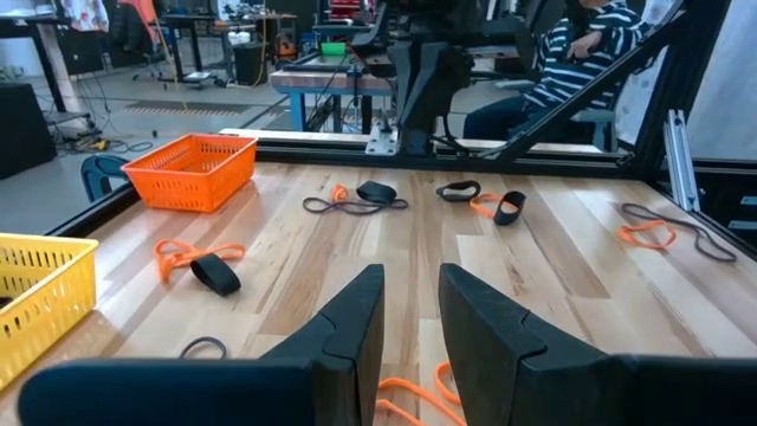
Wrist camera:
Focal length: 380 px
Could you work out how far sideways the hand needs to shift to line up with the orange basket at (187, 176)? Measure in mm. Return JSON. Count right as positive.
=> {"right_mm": -237}
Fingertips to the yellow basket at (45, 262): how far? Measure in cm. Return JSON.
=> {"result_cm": 35}
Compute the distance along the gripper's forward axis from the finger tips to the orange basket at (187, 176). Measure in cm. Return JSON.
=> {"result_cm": 34}
